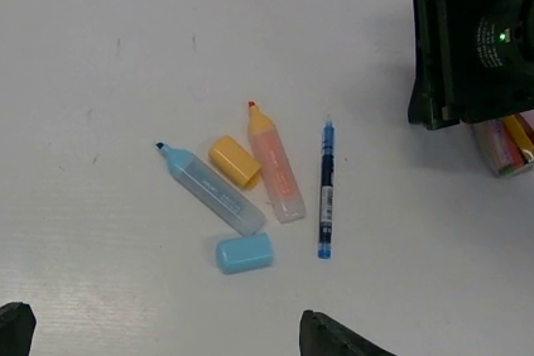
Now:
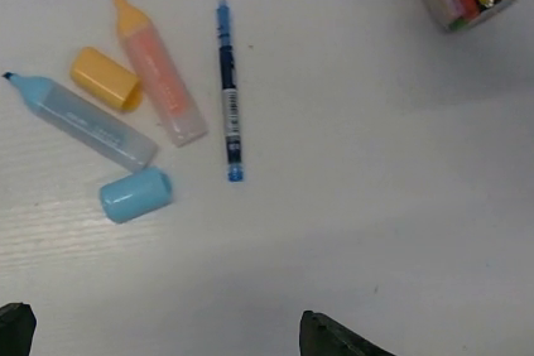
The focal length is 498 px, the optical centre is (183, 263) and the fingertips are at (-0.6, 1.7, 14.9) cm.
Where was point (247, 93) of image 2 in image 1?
[339, 192]
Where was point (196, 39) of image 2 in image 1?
[305, 146]
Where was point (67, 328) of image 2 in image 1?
[167, 353]
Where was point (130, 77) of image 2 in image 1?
[255, 163]
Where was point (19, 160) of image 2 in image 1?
[154, 210]
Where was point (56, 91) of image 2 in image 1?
[195, 163]
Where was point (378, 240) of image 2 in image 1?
[433, 325]
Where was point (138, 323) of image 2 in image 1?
out of view
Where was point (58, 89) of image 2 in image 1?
[197, 161]
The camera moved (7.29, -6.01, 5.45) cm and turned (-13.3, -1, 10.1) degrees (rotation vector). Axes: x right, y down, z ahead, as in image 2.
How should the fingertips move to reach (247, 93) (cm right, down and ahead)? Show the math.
Same point in image 1: (339, 192)
Lens distortion: small
Without the rotation = (339, 192) rotated by (13.3, 1, -10.1) degrees = (333, 37)
Shift in x = 333 − 247 = 86 px
Pixels from centre = 333 − 183 = 150 px
Depth = (focal length × move right − pixels from centre × move ahead) / shift = (498 × 7.29 − 150 × 5.45) / 86 = (3630.42 − 817.5) / 86 = 2812.92 / 86 = 32.7 cm
Right of the camera = (x − centre x) × depth / focal length = (247 − 183) × 32.7 / 498 = 4.2 cm
Down from the camera = (y − centre y) × depth / focal length = (93 − 263) × 32.7 / 498 = -11.2 cm
Offset = (right, down, depth) − fingertips = (4.2, -11.2, 32.7) − (-0.6, 1.7, 14.9) = (4.8, -12.9, 17.8) cm
Would the fingertips close on that exact spot? no
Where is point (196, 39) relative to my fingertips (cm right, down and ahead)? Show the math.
Same point in image 1: (305, 146)
Lens distortion: small
Without the rotation = (305, 146) rotated by (13.3, 1, -10.1) degrees = (291, -9)
Shift in x = 291 − 196 = 95 px
Pixels from centre = 291 − 183 = 108 px
Depth = (focal length × move right − pixels from centre × move ahead) / shift = (498 × 7.29 − 108 × 5.45) / 95 = (3630.42 − 588.6) / 95 = 3041.82 / 95 = 32.0 cm
Right of the camera = (x − centre x) × depth / focal length = (196 − 183) × 32.0 / 498 = 0.8 cm
Down from the camera = (y − centre y) × depth / focal length = (39 − 263) × 32.0 / 498 = -14.4 cm
Offset = (right, down, depth) − fingertips = (0.8, -14.4, 32.0) − (-0.6, 1.7, 14.9) = (1.4, -16.1, 17.1) cm
Would the fingertips close on that exact spot? no
